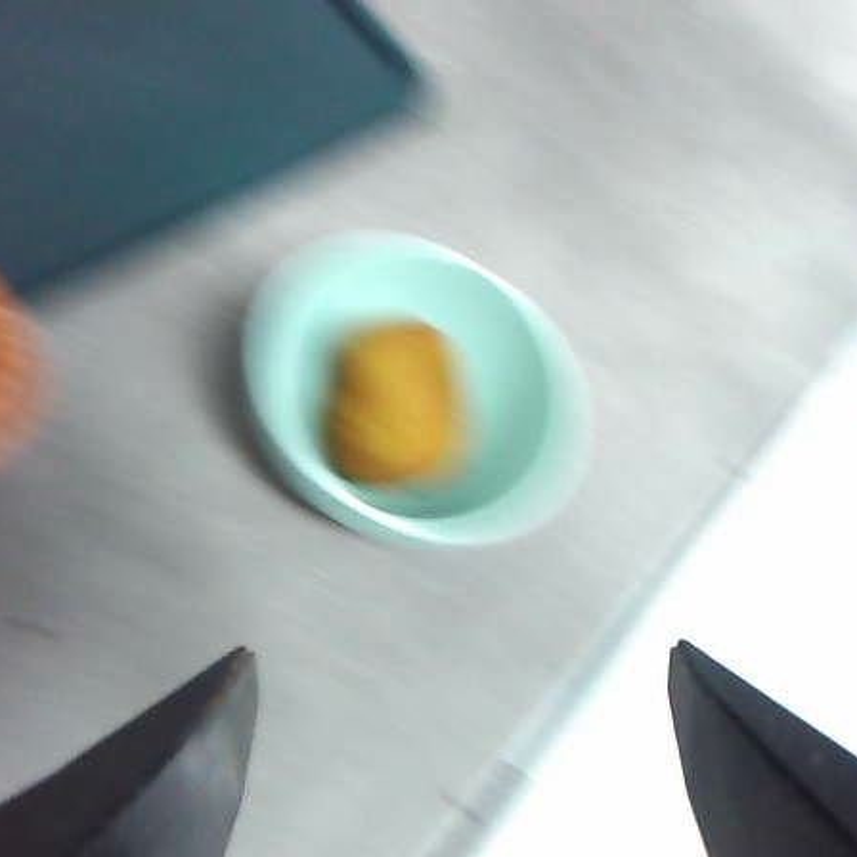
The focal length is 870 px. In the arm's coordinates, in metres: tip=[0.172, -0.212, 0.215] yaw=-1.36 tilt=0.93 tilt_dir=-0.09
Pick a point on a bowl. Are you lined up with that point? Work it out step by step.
Bowl: pixel (557, 410)
Where the gripper would land if lowered straight down: (245, 831)
Error right in the picture ≈ 0.094 m
Error up in the picture ≈ 0.150 m
Picture right, in the arm's axes = (cos(yaw), sin(yaw)) = (cos(-1.36), sin(-1.36)) = (0.209, -0.978)
Picture up, in the arm's axes = (-sin(yaw), cos(yaw)) = (0.978, 0.209)
Move = error right × picture right + error up × picture up = 0.094 × (0.209, -0.978) + 0.150 × (0.978, 0.209) = (0.166, -0.061) m
New position = tip + move = (0.172, -0.212) + (0.166, -0.061) = (0.338, -0.273) m
Length of the move = √(0.166² + (-0.061)²) = 0.177 m
Lined up (within 0.02 m)? 0.177 ≥ 0.02, so no
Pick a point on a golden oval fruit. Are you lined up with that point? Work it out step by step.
Golden oval fruit: pixel (396, 400)
Where the gripper would land if lowered straight down: (245, 831)
Error right in the picture ≈ 0.029 m
Error up in the picture ≈ 0.140 m
Picture right, in the arm's axes = (cos(yaw), sin(yaw)) = (cos(-1.36), sin(-1.36)) = (0.209, -0.978)
Picture up, in the arm's axes = (-sin(yaw), cos(yaw)) = (0.978, 0.209)
Move = error right × picture right + error up × picture up = 0.029 × (0.209, -0.978) + 0.140 × (0.978, 0.209) = (0.143, 0.001) m
New position = tip + move = (0.172, -0.212) + (0.143, 0.001) = (0.315, -0.211) m
Length of the move = √(0.143² + 0.001²) = 0.143 m
Lined up (within 0.02 m)? 0.143 ≥ 0.02, so no
